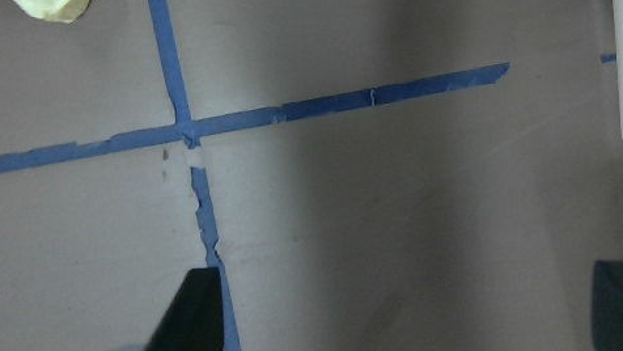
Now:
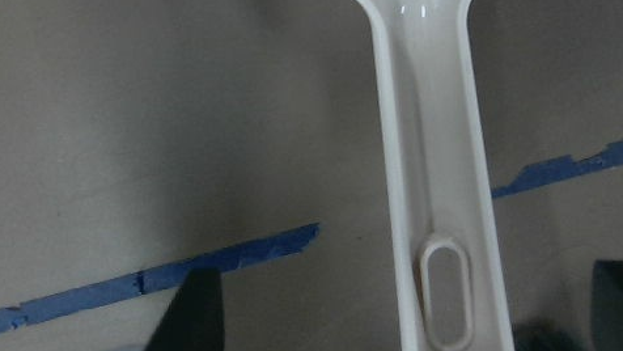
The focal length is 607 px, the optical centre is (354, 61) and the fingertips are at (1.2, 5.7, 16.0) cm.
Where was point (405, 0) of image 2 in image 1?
out of view
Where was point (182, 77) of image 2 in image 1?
out of view
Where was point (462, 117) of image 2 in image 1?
out of view
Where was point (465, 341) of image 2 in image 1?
out of view
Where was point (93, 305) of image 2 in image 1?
[334, 110]
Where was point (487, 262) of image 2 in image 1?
out of view
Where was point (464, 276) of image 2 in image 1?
out of view
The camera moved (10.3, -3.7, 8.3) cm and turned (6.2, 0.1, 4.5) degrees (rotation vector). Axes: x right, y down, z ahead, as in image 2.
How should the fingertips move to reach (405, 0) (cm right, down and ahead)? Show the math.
In image 1: out of view, so can't triangulate
Depth by eye ≈ 19.2 cm
Right of the camera = (x - centre x) × depth / focal length = (405 - 354) × 19.2 / 607 = 1.6 cm
Down from the camera = (y - centre y) × depth / focal length = (0 - 61) × 19.2 / 607 = -1.9 cm
From the fingertips = (right, down, depth) - fingertips = (1.6, -1.9, 19.2) - (1.2, 5.7, 16.0) = (0.4, -7.6, 3.2) cm
Between the fingers? no
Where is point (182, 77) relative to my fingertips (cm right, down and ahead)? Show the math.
In image 1: out of view, so can't triangulate
Depth by eye ≈ 25.5 cm
Right of the camera = (x - centre x) × depth / focal length = (182 - 354) × 25.5 / 607 = -7.2 cm
Down from the camera = (y - centre y) × depth / focal length = (77 - 61) × 25.5 / 607 = 0.7 cm
From the fingertips = (right, down, depth) - fingertips = (-7.2, 0.7, 25.5) - (1.2, 5.7, 16.0) = (-8.4, -5.0, 9.5) cm
Between the fingers? no
